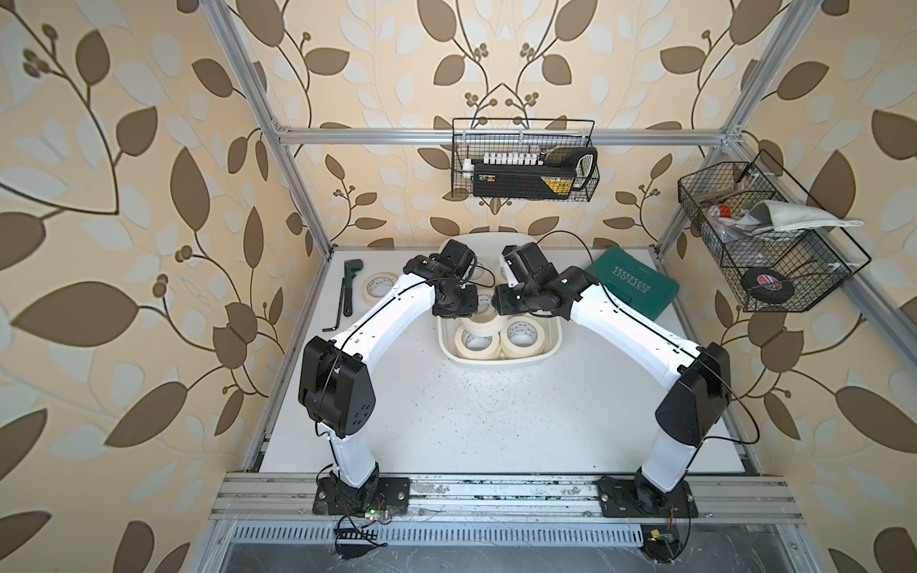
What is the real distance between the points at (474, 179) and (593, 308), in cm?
46.3
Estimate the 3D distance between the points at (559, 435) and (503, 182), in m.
0.628
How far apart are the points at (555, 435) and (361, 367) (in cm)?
57.8
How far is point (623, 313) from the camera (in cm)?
53.0
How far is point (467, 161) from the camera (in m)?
0.853
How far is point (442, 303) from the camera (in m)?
0.710
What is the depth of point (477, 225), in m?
1.191
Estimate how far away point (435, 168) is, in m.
1.025
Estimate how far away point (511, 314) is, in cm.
74.2
